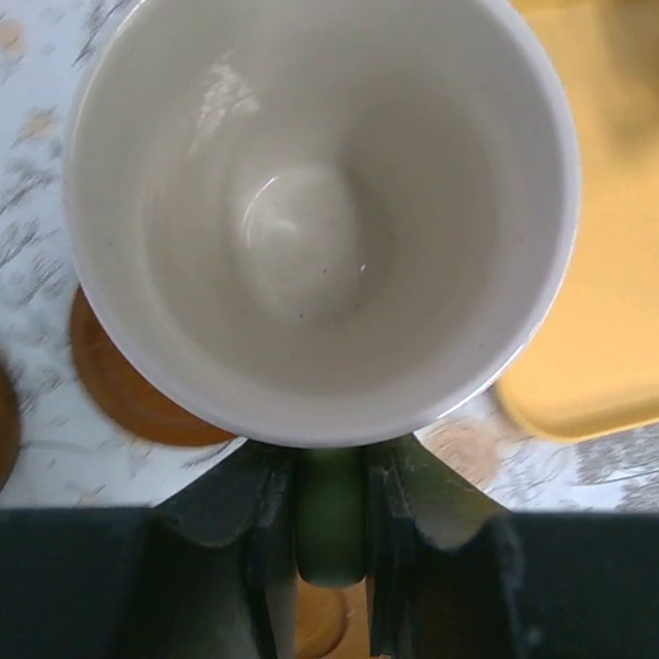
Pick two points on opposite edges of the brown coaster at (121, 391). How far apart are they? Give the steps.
True size ≈ 8.0 cm
Opposite edges: (69, 329), (194, 446)
Size in the image = √((194 − 69)² + (446 − 329)²) = 171 px
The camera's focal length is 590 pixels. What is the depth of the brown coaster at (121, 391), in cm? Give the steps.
Depth = focal length × true size ÷ size in the image = 590 × 8.0 ÷ 171 = 27.6 cm
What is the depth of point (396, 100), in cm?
11.4
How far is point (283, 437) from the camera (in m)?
0.092
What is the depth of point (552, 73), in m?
0.089
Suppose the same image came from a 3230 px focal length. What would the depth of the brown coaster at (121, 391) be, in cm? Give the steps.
Depth = focal length × true size ÷ size in the image = 3230 × 8.0 ÷ 171 = 151.1 cm
